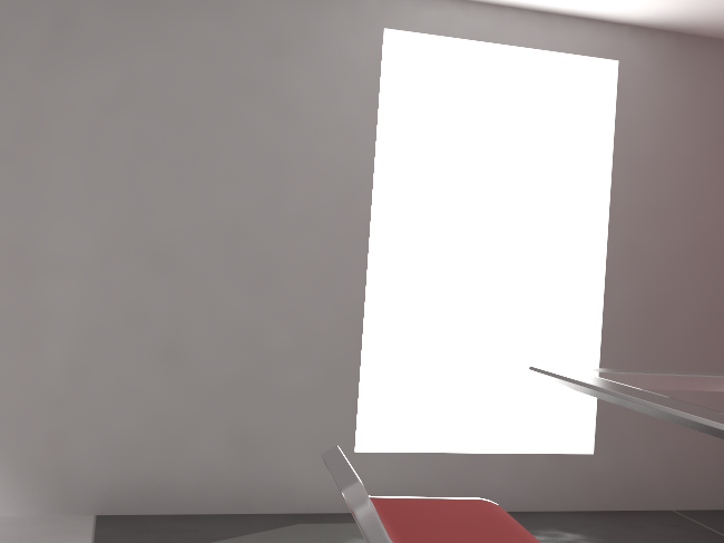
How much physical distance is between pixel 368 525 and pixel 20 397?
3193mm

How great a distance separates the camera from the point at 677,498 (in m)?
5.33

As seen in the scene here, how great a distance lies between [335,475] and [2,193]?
3134 mm

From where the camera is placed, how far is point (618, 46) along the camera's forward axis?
5.18 metres

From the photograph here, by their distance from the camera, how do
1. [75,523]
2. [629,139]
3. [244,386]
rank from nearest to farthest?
[75,523]
[244,386]
[629,139]

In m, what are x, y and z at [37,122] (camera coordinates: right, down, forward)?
(-1.46, -0.67, 4.52)

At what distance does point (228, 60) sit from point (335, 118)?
1.89 ft

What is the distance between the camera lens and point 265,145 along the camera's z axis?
4764 millimetres

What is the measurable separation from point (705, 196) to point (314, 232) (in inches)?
86.2

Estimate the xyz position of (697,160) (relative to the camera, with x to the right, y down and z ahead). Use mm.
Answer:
(1844, -611, 5308)

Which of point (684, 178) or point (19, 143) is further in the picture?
point (684, 178)

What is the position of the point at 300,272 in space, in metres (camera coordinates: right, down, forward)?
(-0.30, 0.00, 4.82)

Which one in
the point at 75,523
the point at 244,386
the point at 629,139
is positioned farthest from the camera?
the point at 629,139

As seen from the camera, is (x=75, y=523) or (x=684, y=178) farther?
(x=684, y=178)

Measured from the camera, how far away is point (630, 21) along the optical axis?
5.12 m

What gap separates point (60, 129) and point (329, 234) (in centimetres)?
132

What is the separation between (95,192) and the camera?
181 inches

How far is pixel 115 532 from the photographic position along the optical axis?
4.38 m

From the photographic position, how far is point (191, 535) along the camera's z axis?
439 cm

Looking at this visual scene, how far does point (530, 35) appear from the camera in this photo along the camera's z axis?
5.06 meters

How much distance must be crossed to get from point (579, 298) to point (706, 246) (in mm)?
749

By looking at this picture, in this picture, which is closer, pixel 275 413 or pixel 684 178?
pixel 275 413

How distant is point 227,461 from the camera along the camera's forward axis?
4766mm
